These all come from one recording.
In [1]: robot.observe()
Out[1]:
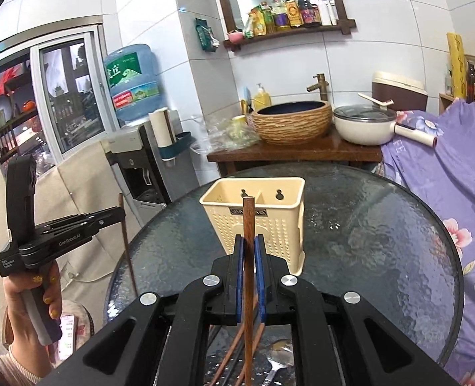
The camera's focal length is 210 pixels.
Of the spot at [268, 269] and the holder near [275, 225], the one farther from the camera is the holder near [275, 225].
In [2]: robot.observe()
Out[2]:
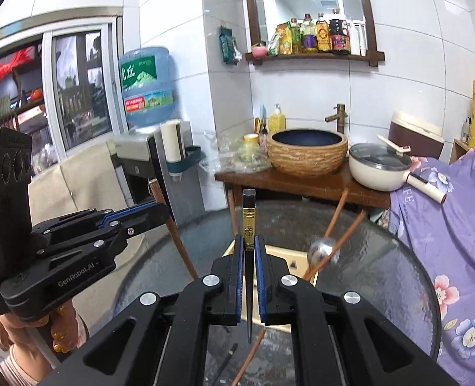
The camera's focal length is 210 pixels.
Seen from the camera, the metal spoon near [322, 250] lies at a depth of 10.2 inches.
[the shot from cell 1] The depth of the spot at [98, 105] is 35.4 inches.
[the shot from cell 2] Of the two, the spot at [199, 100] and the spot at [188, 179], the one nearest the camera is the spot at [199, 100].
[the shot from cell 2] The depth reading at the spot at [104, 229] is 4.5 inches.
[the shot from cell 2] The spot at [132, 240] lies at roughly 45.7 inches from the camera.
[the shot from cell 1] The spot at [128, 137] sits 33.3 inches from the camera.
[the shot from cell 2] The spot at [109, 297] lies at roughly 38.5 inches from the camera.
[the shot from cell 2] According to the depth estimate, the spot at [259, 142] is 42.8 inches from the camera.
